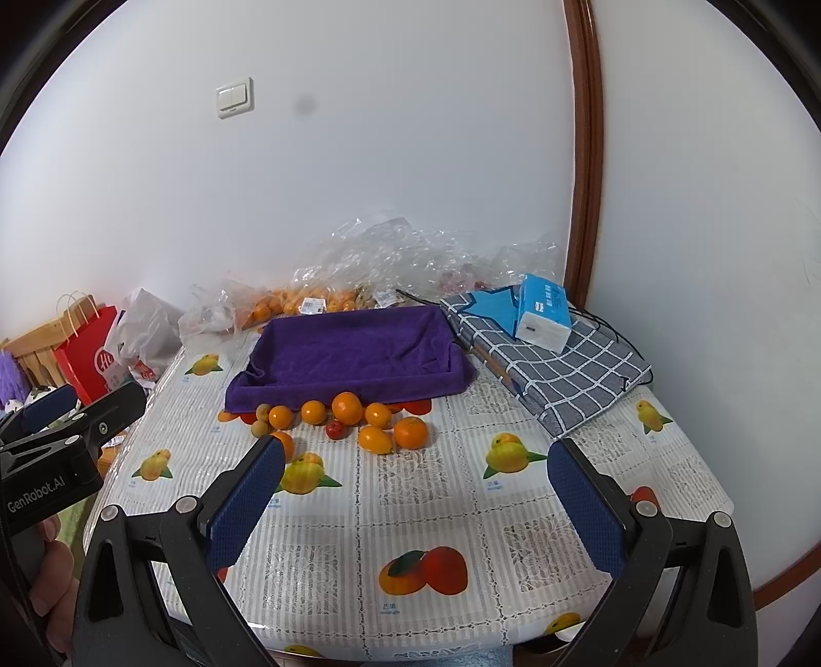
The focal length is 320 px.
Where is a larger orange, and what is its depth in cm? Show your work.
Location: (346, 406)
Edges: (335, 396), (359, 420)
Size in pixels = sqrt((359 - 335)**2 + (420 - 396)**2) = 34 px
Real size ~ 4.2 cm
Distance = focal length * real size / size in pixels = 320 * 4.2 / 34 = 39.5 cm
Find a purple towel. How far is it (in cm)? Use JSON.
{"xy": [394, 355], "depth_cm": 50.7}
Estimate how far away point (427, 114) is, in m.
0.536
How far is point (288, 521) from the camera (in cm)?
28.3
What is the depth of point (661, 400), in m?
0.511
